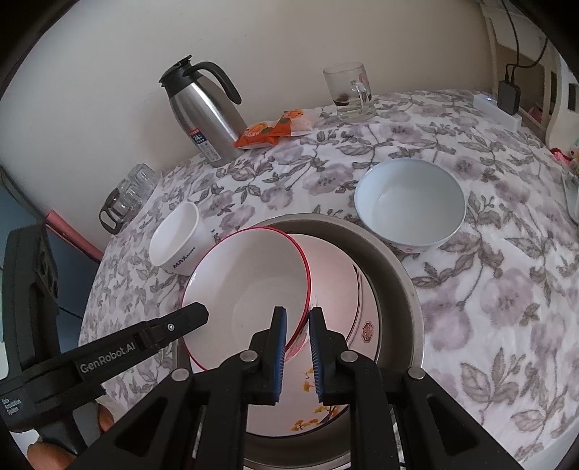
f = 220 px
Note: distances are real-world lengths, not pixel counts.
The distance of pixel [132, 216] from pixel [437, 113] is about 34 inches.
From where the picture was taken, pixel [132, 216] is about 23 inches away.
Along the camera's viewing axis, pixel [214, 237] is 14 inches out.
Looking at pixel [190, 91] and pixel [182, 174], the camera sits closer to pixel [190, 91].
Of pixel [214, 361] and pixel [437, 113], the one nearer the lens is pixel [214, 361].
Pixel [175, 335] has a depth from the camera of 5 inches.
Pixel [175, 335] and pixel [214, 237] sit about 10 inches from each other.
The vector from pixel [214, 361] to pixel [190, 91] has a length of 19 inches.
